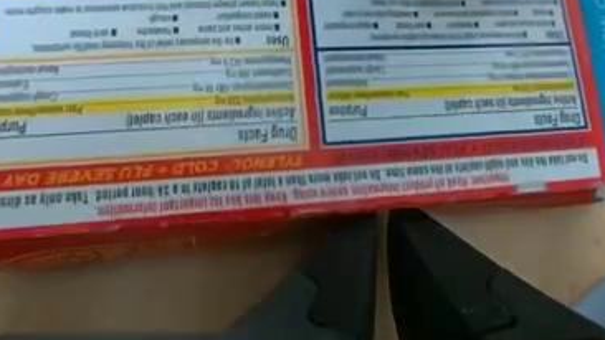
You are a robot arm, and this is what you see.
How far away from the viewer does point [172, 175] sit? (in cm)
About 8.6 centimetres from the camera.
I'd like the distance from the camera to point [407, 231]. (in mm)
That's 88 millimetres.
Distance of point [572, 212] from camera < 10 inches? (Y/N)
Y
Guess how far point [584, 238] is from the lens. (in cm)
The camera is 11.8 centimetres from point [584, 238].
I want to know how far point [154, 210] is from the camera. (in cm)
Somewhere near 8.4 centimetres.
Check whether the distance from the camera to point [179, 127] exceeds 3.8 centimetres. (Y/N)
Y
